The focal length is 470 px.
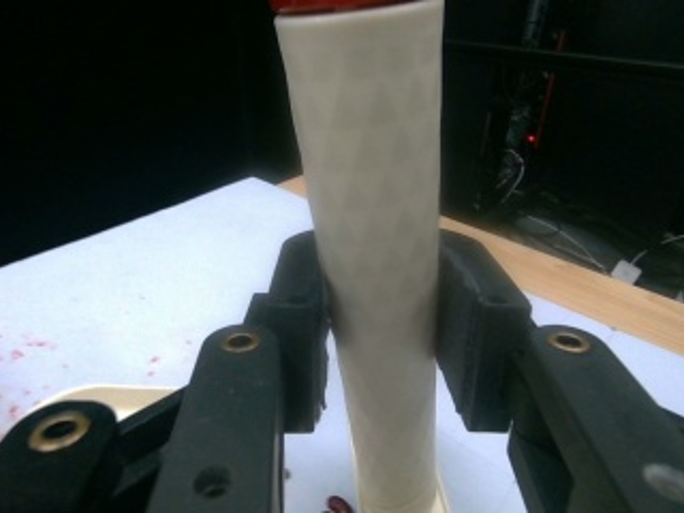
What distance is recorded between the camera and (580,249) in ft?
5.66

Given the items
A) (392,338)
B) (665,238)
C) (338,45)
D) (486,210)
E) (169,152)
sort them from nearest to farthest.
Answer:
(338,45) → (392,338) → (169,152) → (665,238) → (486,210)

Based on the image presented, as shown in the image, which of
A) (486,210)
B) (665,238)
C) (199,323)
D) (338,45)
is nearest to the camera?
(338,45)

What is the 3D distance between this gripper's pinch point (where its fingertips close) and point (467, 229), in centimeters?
39.0

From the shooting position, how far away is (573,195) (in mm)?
1740

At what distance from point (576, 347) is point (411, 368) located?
0.03m

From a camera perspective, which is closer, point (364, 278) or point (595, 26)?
point (364, 278)

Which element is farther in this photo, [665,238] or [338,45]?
[665,238]

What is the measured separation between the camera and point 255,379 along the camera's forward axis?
2.45 inches

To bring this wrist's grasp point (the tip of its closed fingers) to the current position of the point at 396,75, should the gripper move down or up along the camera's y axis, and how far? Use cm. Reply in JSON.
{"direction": "up", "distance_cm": 3.2}

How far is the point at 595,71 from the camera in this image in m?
0.88

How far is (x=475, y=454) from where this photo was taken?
0.24 metres

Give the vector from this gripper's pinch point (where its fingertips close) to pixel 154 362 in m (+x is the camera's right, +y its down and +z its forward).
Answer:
(-0.125, 0.060, 0.177)

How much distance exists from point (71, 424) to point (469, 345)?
0.194 ft

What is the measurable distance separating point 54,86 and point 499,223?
1.48m

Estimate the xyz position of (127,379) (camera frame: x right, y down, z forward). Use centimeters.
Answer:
(-12.8, 7.3, 27.6)

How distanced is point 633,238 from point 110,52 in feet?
5.42

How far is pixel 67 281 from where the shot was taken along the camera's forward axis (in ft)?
1.20

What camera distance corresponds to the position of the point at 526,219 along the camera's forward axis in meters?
1.87

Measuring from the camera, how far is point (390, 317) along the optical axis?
0.09 m

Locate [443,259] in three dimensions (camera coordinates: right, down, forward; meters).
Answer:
(0.020, 0.001, 0.093)

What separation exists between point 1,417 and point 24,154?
0.85 m

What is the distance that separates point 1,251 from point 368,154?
111.1 cm

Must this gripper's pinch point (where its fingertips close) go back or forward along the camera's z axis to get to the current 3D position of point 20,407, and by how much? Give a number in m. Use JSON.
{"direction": "forward", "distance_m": 0.147}

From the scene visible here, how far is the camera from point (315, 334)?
78 mm

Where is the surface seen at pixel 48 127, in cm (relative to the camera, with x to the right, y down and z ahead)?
(-59.5, -26.2, 93.4)
